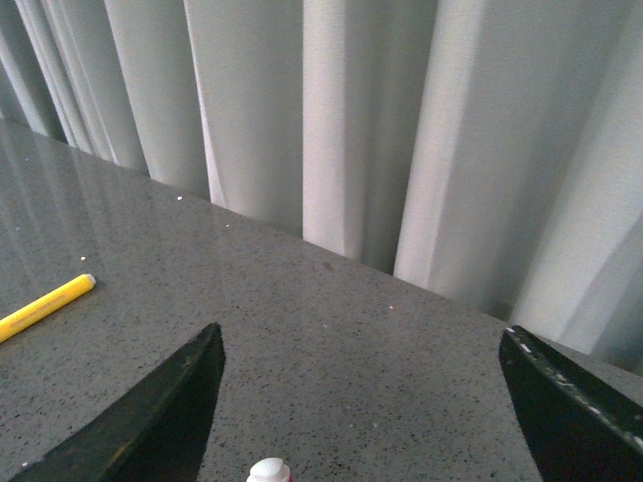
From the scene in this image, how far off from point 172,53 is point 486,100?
372mm

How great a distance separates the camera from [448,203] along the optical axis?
34.5 cm

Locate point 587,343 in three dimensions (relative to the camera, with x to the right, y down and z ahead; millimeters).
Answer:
(233, 86, 349)

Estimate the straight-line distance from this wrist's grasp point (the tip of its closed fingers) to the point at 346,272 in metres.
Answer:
0.33

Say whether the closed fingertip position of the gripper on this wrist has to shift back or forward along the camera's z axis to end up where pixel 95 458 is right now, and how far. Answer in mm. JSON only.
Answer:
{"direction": "back", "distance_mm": 41}

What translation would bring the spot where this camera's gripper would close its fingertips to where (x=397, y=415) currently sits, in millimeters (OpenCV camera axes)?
(46, 99, 185)

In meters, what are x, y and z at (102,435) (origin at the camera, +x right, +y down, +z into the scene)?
(-0.035, 0.030, 0.064)

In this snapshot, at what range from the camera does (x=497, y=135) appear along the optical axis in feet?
1.02

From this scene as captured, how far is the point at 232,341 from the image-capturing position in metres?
0.34

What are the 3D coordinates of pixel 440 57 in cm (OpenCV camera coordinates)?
(8.5, -13.6, 28.6)

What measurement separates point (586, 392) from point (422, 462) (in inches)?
8.53

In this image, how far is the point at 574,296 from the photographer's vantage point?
0.33 meters

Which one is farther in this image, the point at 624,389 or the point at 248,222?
the point at 248,222

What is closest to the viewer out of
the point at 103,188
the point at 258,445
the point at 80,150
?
the point at 258,445

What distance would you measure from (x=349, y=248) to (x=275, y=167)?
0.14 m

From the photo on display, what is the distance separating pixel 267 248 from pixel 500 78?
0.953ft

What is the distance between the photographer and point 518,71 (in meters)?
0.28

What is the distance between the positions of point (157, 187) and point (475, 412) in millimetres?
513

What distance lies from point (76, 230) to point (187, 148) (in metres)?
0.18

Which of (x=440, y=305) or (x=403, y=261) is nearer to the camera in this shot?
(x=440, y=305)

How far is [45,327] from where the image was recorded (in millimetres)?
349

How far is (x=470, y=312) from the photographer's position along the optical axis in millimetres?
377

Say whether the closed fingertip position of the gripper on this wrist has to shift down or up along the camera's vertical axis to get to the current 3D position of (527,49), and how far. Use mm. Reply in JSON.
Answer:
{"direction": "up", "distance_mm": 159}

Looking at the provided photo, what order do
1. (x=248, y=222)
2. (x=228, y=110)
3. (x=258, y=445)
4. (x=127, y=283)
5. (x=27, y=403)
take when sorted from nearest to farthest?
(x=258, y=445) < (x=27, y=403) < (x=127, y=283) < (x=228, y=110) < (x=248, y=222)

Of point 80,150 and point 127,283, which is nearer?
point 127,283

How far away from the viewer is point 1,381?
30.2cm

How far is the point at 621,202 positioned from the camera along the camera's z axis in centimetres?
27.2
